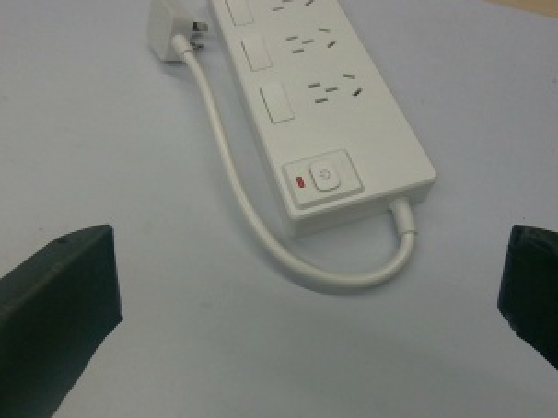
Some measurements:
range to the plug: 26.2 cm
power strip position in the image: (323, 94)
